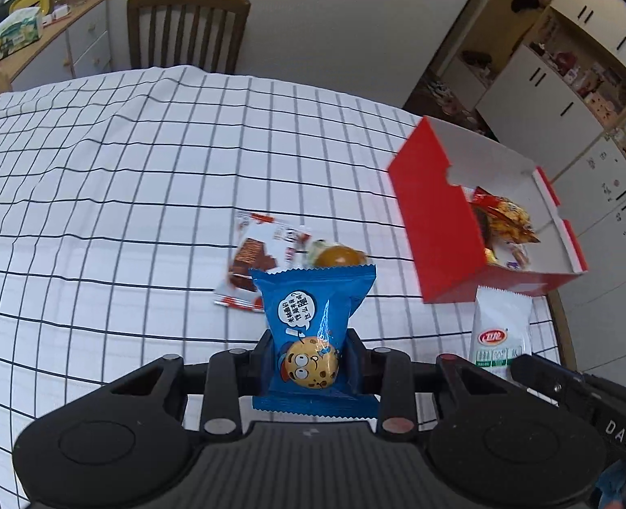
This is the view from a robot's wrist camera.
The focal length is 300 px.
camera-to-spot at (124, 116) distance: 328mm
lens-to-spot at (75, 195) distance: 265mm
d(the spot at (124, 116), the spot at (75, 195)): 138mm
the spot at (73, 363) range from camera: 195mm
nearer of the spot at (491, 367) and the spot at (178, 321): The spot at (491, 367)
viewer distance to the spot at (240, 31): 750mm
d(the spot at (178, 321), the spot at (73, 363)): 114mm
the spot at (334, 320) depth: 139mm
